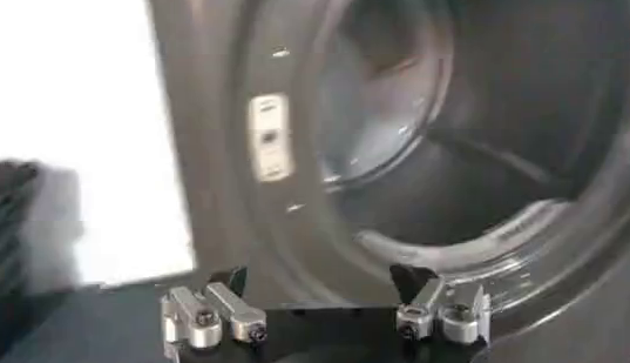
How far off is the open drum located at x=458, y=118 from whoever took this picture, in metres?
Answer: 0.944 metres
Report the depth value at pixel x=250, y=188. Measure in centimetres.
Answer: 38.1 centimetres
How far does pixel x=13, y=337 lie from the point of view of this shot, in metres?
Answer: 0.906 metres
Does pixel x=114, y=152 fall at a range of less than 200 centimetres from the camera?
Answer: yes
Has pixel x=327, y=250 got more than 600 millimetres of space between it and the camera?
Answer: no
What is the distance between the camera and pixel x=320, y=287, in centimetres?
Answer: 42.8 centimetres
